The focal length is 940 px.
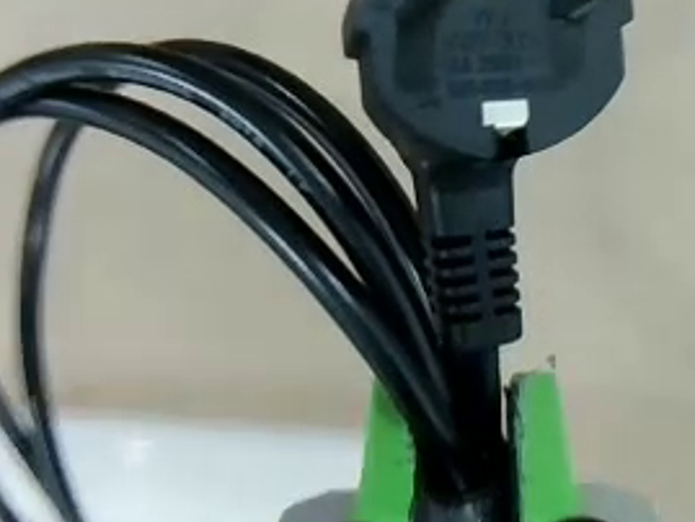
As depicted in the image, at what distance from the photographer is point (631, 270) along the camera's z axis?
0.37 metres

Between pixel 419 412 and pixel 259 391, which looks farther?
pixel 259 391

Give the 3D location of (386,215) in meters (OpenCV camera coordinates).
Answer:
(0.006, -0.007, 0.136)

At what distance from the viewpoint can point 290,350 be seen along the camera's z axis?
0.42 metres

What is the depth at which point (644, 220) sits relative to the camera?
14.28 inches

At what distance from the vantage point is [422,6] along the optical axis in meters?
0.11

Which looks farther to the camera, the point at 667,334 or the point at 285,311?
the point at 285,311

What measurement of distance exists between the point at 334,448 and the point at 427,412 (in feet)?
0.91

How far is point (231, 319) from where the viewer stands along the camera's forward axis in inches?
16.53

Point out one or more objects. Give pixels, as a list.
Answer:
- power cord (226,177)

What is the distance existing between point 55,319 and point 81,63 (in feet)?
1.05

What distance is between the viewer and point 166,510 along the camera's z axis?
0.40 m

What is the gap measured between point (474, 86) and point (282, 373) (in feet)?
1.04

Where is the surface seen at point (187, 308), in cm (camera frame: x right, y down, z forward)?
(-7.3, 2.2, 42.3)

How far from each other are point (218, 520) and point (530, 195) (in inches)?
7.52

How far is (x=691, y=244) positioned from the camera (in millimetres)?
361

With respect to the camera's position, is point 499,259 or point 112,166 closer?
point 499,259

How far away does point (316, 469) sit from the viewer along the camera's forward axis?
1.287 feet
